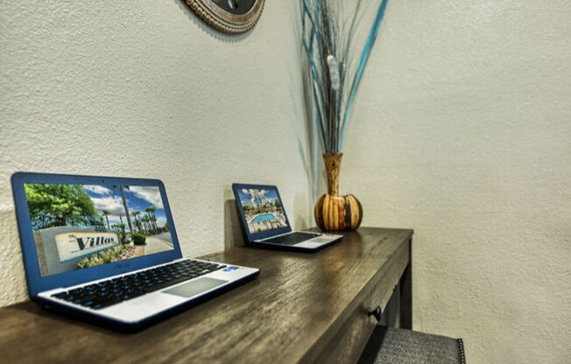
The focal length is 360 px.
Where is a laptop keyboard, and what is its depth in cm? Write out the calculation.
Position in the image: (136, 284)
Opposite edges: (53, 297), (223, 265)
Span in the image = sqrt((223 - 53)^2 + (297 - 265)^2) = 173 px
True span: about 25.4 cm
Depth = focal length * true span / span in the image = 360 * 25.4 / 173 = 52.9 cm
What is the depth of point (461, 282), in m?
1.30
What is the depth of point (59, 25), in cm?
60.0
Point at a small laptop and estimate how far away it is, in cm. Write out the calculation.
Position in the image: (109, 251)
Opposite edges: (15, 206), (215, 295)
Span in the image = sqrt((215 - 15)^2 + (295 - 206)^2) = 219 px
True span: about 34.0 cm
Depth = focal length * true span / span in the image = 360 * 34.0 / 219 = 55.9 cm
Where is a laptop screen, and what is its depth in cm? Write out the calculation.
Position in the image: (95, 225)
Opposite edges: (32, 225), (167, 223)
Span in the image = sqrt((167 - 32)^2 + (225 - 223)^2) = 135 px
True span: about 22.1 cm
Depth = focal length * true span / span in the image = 360 * 22.1 / 135 = 58.9 cm
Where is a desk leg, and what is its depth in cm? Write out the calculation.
Position in the image: (406, 293)
Opposite edges: (405, 328), (411, 238)
Span in the image = sqrt((411 - 405)^2 + (328 - 238)^2) = 90 px
True span: about 34.8 cm
Depth = focal length * true span / span in the image = 360 * 34.8 / 90 = 139.2 cm
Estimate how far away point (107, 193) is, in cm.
62.0
